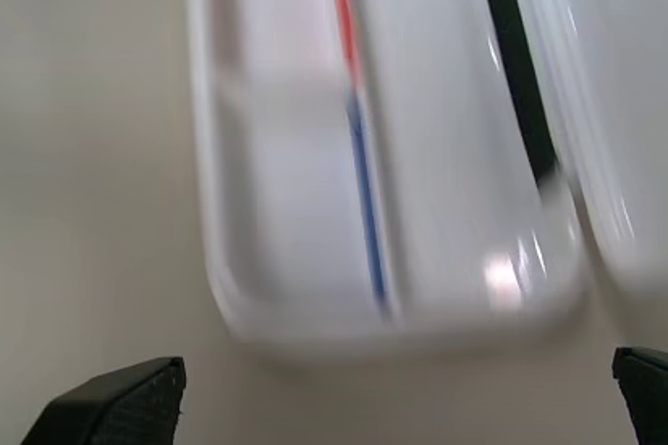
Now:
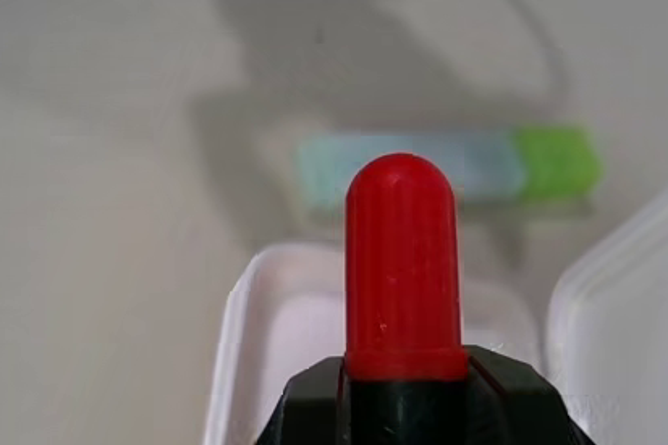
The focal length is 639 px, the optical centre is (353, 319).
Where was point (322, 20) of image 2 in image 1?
out of view
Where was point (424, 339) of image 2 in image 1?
out of view
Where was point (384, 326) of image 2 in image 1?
out of view
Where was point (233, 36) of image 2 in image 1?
out of view
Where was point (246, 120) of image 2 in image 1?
out of view
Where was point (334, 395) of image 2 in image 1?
on the gripper
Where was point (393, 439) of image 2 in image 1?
out of view
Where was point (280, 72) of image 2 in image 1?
out of view
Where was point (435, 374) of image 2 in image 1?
moved
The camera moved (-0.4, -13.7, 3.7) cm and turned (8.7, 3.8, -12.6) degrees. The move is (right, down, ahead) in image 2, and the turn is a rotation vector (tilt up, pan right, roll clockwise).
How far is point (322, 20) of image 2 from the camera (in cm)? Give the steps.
Same point in image 1: out of view, so can't triangulate
Estimated depth ~ 23.5 cm
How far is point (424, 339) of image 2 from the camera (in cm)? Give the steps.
Same point in image 1: out of view, so can't triangulate
Estimated depth ~ 8.9 cm
